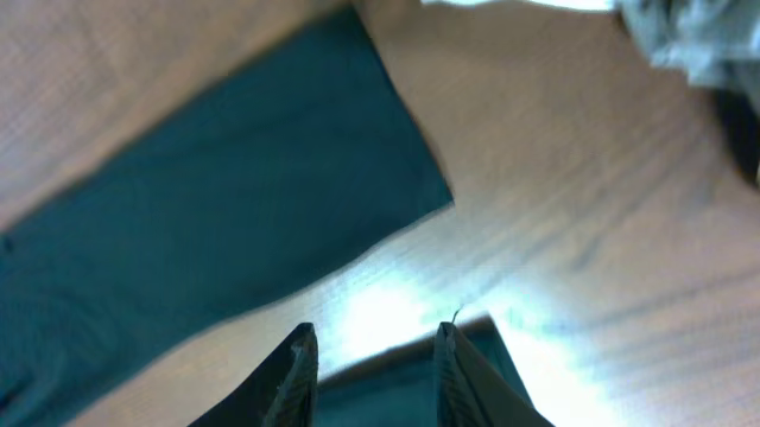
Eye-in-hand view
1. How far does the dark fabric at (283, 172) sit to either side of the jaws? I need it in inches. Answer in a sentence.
Laterally, the dark fabric at (283, 172) lies away from the gripper tips by 2.3 in to the left.
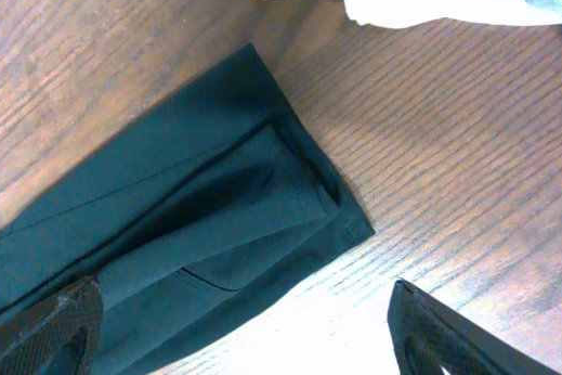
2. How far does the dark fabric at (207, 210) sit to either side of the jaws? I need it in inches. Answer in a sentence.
Laterally, the dark fabric at (207, 210) lies away from the gripper tips by 0.9 in to the left.
